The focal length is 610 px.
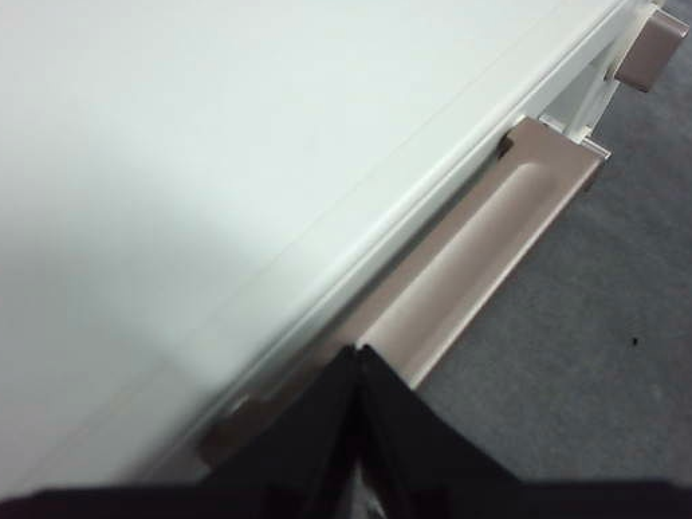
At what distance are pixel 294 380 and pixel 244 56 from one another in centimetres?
8.8

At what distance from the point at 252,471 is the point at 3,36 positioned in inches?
5.71

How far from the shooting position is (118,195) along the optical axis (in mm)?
141

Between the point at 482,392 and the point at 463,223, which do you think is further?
the point at 482,392

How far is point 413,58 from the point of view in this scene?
16.6cm

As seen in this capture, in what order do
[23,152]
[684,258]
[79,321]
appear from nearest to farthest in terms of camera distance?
[79,321], [23,152], [684,258]

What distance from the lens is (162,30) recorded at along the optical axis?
0.168 metres

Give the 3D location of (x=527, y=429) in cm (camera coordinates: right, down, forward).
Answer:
(9.6, 9.0, 32.3)

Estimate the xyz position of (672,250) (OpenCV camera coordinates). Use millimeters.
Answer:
(208, -6, 387)

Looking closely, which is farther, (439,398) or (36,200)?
(439,398)

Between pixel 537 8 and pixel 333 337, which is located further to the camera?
pixel 537 8

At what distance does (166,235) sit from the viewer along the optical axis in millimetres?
135

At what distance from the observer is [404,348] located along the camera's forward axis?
0.454 feet

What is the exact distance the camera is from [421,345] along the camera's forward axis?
0.455 ft

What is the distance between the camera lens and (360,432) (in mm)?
114

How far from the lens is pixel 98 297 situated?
127 millimetres

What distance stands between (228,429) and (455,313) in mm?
57

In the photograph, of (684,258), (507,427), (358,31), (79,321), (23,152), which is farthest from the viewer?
(684,258)

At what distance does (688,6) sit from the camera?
20.49 inches

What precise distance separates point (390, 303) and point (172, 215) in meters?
0.054

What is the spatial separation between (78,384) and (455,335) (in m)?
0.080

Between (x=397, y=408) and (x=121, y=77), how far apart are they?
0.376ft

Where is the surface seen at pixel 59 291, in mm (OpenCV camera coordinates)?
(-59, 7, 128)
